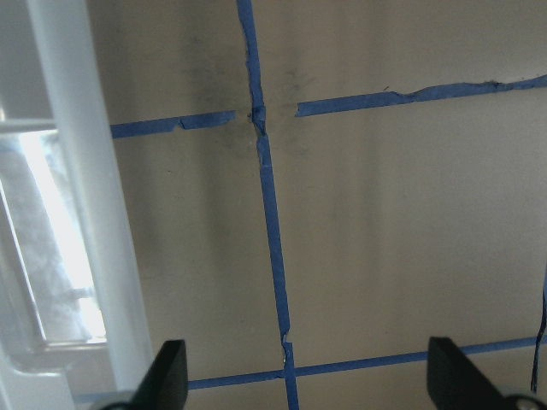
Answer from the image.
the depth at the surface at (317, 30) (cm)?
27.9 centimetres.
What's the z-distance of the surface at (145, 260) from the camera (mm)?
328 millimetres.
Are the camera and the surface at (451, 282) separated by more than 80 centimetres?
No.
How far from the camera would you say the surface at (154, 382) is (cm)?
11.5 centimetres.
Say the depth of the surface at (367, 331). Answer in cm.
36.2 centimetres.
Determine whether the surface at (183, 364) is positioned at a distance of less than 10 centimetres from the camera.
No.
